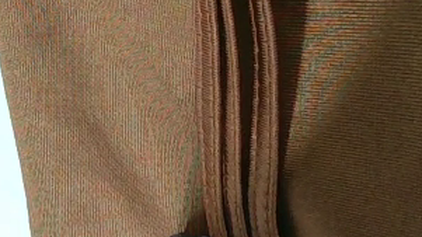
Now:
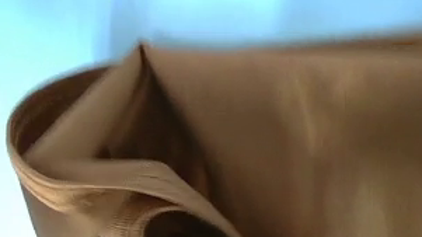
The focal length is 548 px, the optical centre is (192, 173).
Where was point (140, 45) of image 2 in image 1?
out of view
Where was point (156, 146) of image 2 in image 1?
out of view
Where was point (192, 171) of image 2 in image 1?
out of view
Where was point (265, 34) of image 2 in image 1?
out of view
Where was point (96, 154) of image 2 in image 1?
out of view
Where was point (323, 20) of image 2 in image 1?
out of view
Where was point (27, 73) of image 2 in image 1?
out of view
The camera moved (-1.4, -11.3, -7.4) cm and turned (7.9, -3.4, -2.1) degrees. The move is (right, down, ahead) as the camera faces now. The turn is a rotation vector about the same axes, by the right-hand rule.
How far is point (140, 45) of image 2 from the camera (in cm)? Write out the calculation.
Same point in image 1: out of view, so can't triangulate
Depth ~ 18.5 cm
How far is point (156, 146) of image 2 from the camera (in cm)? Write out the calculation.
Same point in image 1: out of view, so can't triangulate
Depth ~ 18.3 cm
